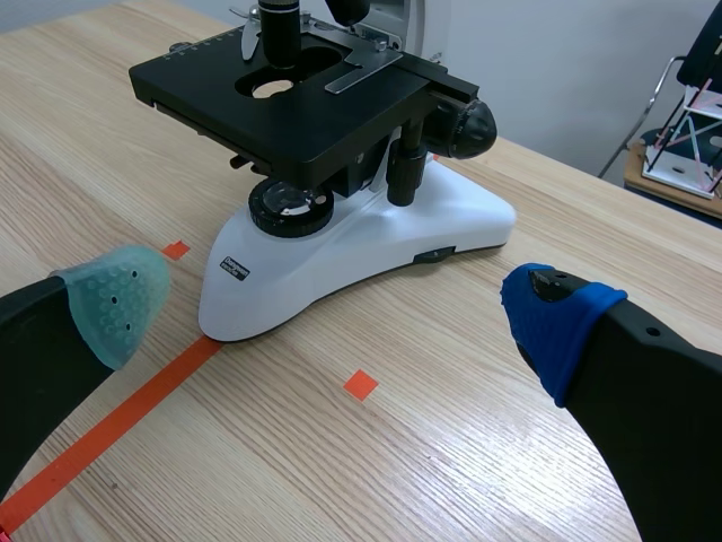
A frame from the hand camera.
The point at [11, 271] lies at roughly 0.378 metres from the camera.
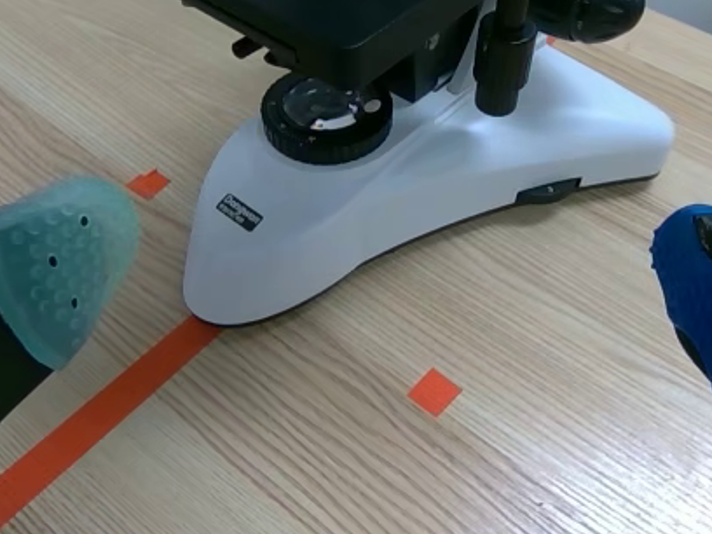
The point at [149, 103] lies at roughly 0.468 metres from the camera.
